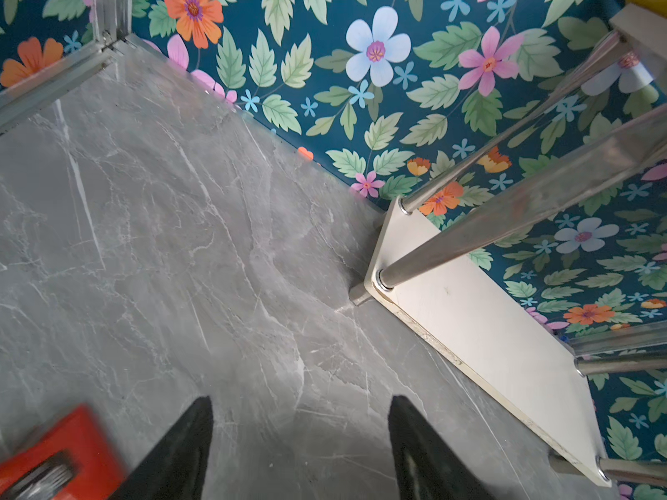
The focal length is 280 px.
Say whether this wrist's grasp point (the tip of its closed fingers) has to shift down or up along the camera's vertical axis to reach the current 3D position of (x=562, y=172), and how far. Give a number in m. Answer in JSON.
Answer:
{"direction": "up", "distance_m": 0.106}

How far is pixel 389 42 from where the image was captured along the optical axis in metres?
0.388

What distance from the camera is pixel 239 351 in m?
0.295

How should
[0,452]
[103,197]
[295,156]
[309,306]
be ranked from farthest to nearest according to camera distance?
[295,156] → [309,306] → [103,197] → [0,452]

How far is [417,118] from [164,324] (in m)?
0.442

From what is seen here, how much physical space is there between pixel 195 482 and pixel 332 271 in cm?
36.7

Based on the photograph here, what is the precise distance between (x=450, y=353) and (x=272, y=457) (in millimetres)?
257

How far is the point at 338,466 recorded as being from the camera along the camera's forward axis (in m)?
0.306

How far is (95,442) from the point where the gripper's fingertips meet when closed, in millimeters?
227

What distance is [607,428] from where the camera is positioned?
73.2cm

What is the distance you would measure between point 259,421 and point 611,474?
55.8 cm

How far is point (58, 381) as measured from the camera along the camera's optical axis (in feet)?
0.668

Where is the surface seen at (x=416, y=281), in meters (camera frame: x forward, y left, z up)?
(0.415, -0.116, -0.043)

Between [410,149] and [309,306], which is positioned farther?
[410,149]

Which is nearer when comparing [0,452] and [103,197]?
[0,452]

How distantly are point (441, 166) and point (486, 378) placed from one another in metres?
0.322

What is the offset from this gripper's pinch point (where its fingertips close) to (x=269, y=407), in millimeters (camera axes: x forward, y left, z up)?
(196, 60, -105)

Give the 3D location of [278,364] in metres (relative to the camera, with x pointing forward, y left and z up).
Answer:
(0.315, 0.065, -0.123)

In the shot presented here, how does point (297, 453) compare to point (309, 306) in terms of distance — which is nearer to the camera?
point (297, 453)

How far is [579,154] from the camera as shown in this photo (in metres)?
0.222

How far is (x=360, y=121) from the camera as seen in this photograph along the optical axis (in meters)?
0.470

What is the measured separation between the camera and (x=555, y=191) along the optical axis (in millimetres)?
234

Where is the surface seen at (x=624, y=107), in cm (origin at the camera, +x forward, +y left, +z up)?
(40.9, -38.0, 17.6)

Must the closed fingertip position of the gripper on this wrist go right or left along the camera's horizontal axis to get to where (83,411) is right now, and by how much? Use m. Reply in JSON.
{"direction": "left", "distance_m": 0.192}

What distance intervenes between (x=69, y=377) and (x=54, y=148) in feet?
0.747

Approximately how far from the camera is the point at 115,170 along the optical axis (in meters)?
0.300

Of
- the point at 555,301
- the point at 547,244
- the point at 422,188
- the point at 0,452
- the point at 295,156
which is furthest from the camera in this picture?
the point at 555,301
